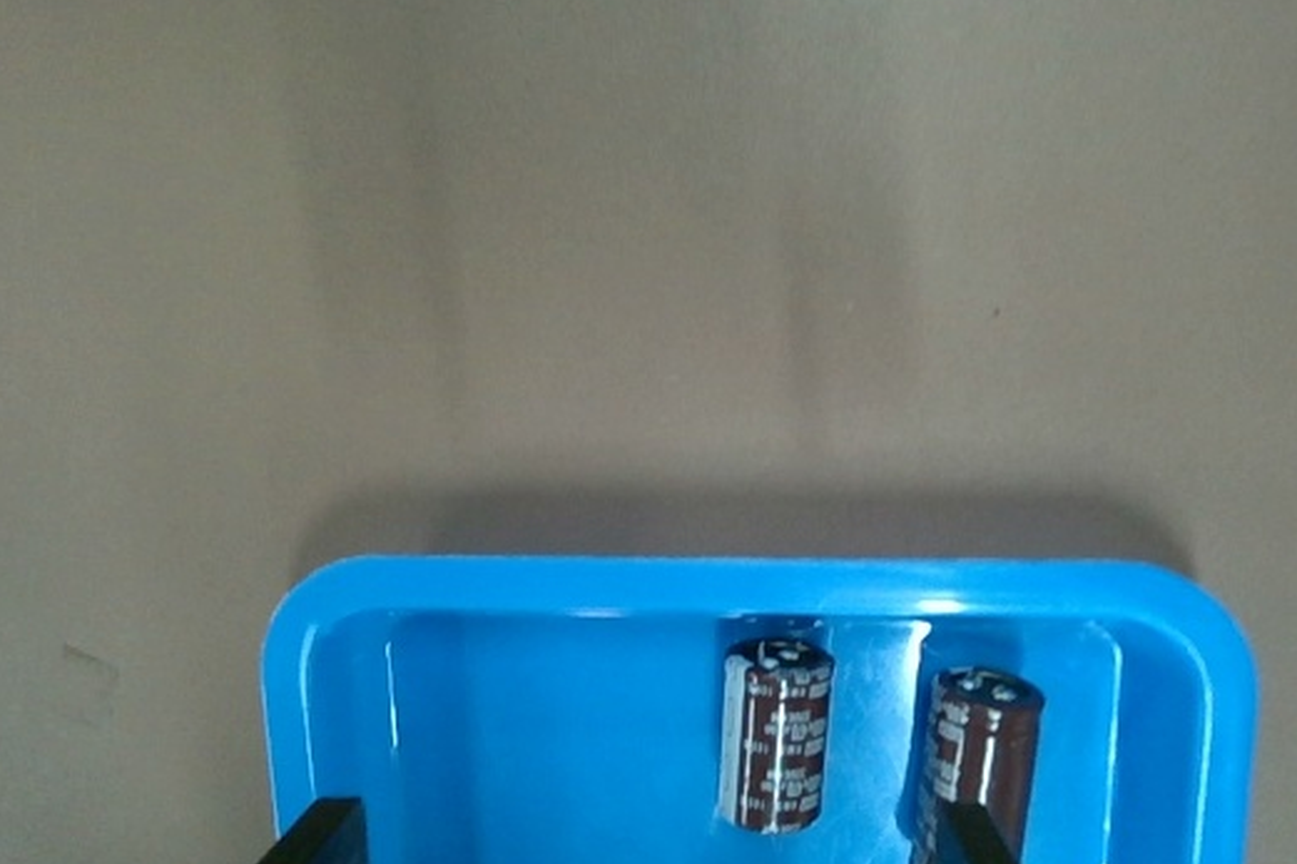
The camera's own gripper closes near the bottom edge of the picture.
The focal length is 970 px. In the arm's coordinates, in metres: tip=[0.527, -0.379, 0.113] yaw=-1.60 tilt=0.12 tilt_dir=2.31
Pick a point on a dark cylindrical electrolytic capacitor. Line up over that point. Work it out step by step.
Dark cylindrical electrolytic capacitor: pixel (780, 678)
Going straight down, the gripper lands at: (711, 633)
Gap right in the image ≈ 0.020 m
Gap up in the image ≈ -0.002 m
Image right, in the arm's axes = (cos(yaw), sin(yaw)) = (cos(-1.60), sin(-1.60)) = (-0.029, -1.000)
Image up, in the arm's axes = (-sin(yaw), cos(yaw)) = (1.000, -0.029)
Move = gap right * image right + gap up * image up = 0.020 * (-0.029, -1.000) + (-0.002) * (1.000, -0.029) = (-0.003, -0.020) m
Goal = tip + move = (0.527, -0.379) + (-0.003, -0.020) = (0.524, -0.399) m
Distance to move = sqrt((-0.003)^2 + (-0.020)^2) = 0.02022 m
Lined up before the move (within 0.02 m)? 0.02022 >= 0.02, so no
